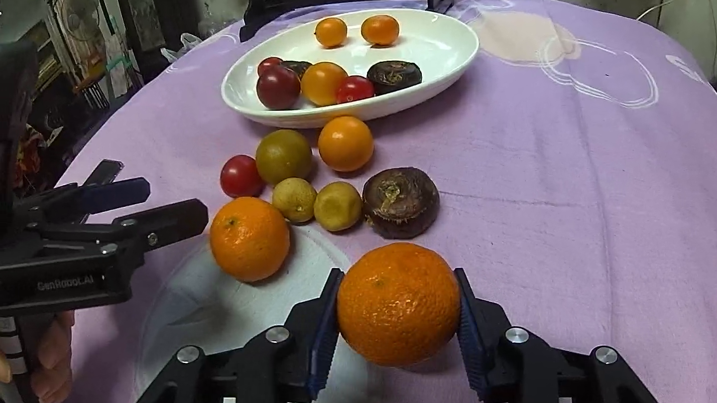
Please tell me the depth of the purple tablecloth at pixel (572, 183) as seen from the camera. Answer in cm. A rough figure will do.

roughly 18 centimeters

Quick one: is the large round dimpled orange at pixel (397, 302) under 7 centimeters wide?

yes

Calculate the distance from the white oval dish at pixel (447, 56) to the large round dimpled orange at pixel (397, 302). Answer in cm. A rough figure will do.

roughly 27 centimeters

